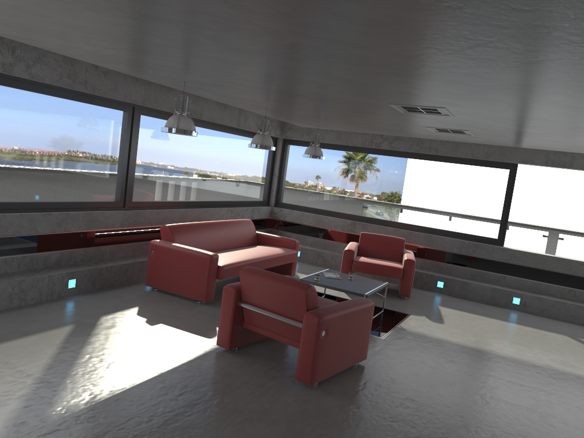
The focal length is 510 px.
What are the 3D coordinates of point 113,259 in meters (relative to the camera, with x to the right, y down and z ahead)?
(-2.48, 0.56, 7.01)

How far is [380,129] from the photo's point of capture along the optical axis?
7830mm

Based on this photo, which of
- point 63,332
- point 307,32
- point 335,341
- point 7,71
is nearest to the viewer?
point 307,32

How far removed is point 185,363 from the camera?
15.1 ft

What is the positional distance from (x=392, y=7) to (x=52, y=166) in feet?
16.9

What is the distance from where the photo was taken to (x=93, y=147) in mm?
6636

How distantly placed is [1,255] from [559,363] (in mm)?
6531

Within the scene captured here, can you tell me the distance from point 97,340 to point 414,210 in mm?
6654

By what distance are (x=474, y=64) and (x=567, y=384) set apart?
4.00 m

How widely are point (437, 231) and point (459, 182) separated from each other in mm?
1001

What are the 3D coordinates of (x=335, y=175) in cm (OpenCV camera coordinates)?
(91, -89, 1051)

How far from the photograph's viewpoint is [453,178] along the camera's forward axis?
946 centimetres

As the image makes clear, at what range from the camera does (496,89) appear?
369 centimetres

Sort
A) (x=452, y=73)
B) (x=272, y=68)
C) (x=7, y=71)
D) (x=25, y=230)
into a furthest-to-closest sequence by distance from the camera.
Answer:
(x=25, y=230) → (x=7, y=71) → (x=272, y=68) → (x=452, y=73)

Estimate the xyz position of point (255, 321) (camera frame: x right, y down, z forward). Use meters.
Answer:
(-0.36, 1.00, 4.93)

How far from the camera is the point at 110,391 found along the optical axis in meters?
3.90

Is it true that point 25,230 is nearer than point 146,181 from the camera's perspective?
Yes

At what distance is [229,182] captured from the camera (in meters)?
9.63

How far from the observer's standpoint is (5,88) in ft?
17.9

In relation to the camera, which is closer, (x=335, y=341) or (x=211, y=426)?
(x=211, y=426)

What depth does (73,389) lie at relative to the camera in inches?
152

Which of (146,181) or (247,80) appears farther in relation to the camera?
(146,181)

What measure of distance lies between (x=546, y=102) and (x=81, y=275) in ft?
17.5
